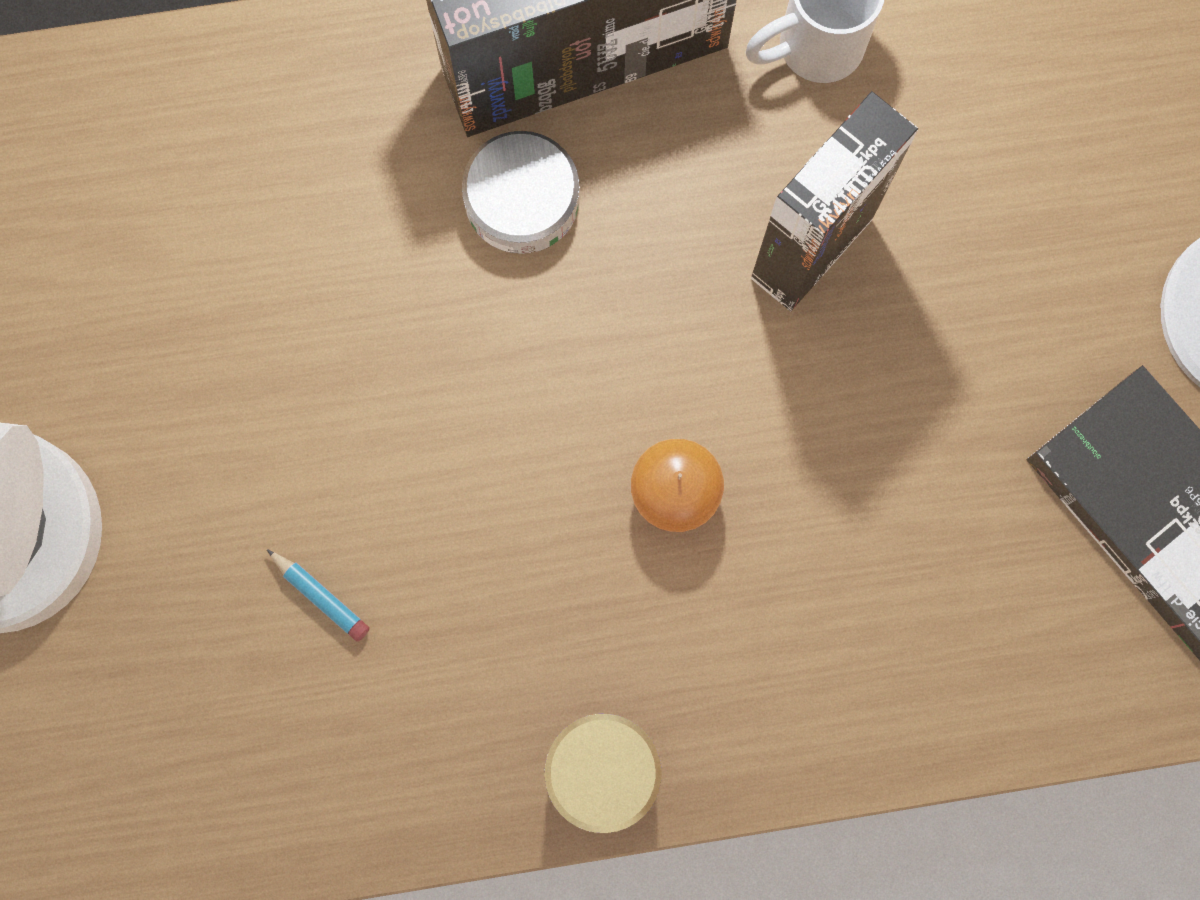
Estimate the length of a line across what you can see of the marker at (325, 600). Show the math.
Physical span ≈ 9.4 cm
Edge pixels: (267, 549), (364, 635)
Apparent span = sqrt((364 - 267)^2 + (635 - 549)^2) = 130 px
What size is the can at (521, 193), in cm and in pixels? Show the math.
Physical span ≈ 8.9 cm
Edge pixels: (521, 131), (521, 253)
Apparent span = 253 - 131 = 122 px
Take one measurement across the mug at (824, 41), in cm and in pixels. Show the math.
Physical span ≈ 8.6 cm
Edge pixels: (749, 41), (868, 41)
Apparent span = 868 - 749 = 119 px
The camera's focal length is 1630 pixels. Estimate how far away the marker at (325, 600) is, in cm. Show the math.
Distance from the camera = focal length * physical span / apparent span = 1630 * 9.4 / 130 = 117.9 cm
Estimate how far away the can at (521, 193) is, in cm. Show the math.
Distance from the camera = focal length * physical span / apparent span = 1630 * 8.9 / 122 = 118.9 cm
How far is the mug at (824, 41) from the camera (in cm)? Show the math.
Distance from the camera = focal length * physical span / apparent span = 1630 * 8.6 / 119 = 117.8 cm
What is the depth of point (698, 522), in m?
1.130
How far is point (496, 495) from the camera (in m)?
1.173
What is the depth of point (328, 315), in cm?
119.8
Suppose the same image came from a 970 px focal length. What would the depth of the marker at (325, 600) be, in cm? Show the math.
Distance from the camera = focal length * physical span / apparent span = 970 * 9.4 / 130 = 70.1 cm
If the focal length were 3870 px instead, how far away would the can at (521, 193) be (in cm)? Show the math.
Distance from the camera = focal length * physical span / apparent span = 3870 * 8.9 / 122 = 282.3 cm
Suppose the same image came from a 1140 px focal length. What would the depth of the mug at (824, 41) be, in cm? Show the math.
Distance from the camera = focal length * physical span / apparent span = 1140 * 8.6 / 119 = 82.4 cm
